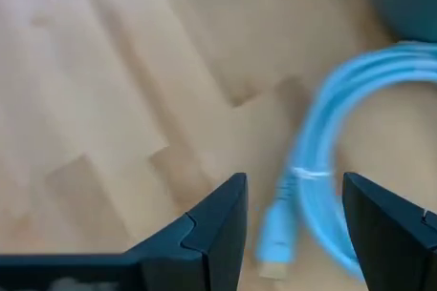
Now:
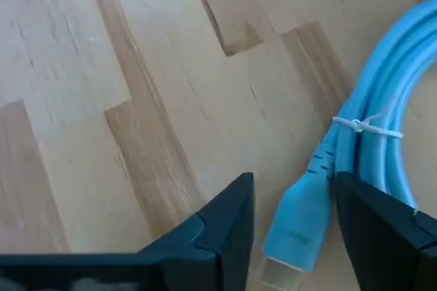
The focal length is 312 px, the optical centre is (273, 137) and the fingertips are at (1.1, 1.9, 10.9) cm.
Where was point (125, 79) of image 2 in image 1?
[163, 131]
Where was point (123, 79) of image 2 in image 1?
[161, 131]
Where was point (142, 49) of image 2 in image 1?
[171, 106]
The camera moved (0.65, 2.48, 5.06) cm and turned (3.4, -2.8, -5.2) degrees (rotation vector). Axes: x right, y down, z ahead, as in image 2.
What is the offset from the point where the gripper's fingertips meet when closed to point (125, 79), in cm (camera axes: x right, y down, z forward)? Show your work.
Match in image 1: (163, 131)
Lens distortion: small
With the camera's turn undone = (163, 131) rotated by (-3.4, 2.8, 5.2) degrees = (180, 140)
Shift in y = 140 − 79 = 61 px
Pixels from centre = 140 − 137 = 3 px
Depth = (focal length × move down − pixels from centre × move ahead) / shift = (312 × 2.48 − 3 × 5.06) / 61 = (773.76 − 15.18) / 61 = 758.58 / 61 = 12.4 cm
Right of the camera = (x − centre x) × depth / focal length = (125 − 273) × 12.4 / 312 = -5.9 cm
Down from the camera = (y − centre y) × depth / focal length = (79 − 137) × 12.4 / 312 = -2.3 cm
Offset = (right, down, depth) − fingertips = (-5.9, -2.3, 12.4) − (1.1, 1.9, 10.9) = (-7.0, -4.2, 1.5) cm
Would closing now pinch that exact spot? no
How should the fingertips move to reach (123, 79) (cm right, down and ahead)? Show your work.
Match in image 1: (161, 131)
Lens distortion: small
With the camera's turn undone = (161, 131) rotated by (-3.4, 2.8, 5.2) degrees = (178, 140)
Shift in y = 140 − 79 = 61 px
Pixels from centre = 140 − 137 = 3 px
Depth = (focal length × move down − pixels from centre × move ahead) / shift = (312 × 2.48 − 3 × 5.06) / 61 = (773.76 − 15.18) / 61 = 758.58 / 61 = 12.4 cm
Right of the camera = (x − centre x) × depth / focal length = (123 − 273) × 12.4 / 312 = -6.0 cm
Down from the camera = (y − centre y) × depth / focal length = (79 − 137) × 12.4 / 312 = -2.3 cm
Offset = (right, down, depth) − fingertips = (-6.0, -2.3, 12.4) − (1.1, 1.9, 10.9) = (-7.1, -4.2, 1.5) cm
Would closing now pinch that exact spot? no
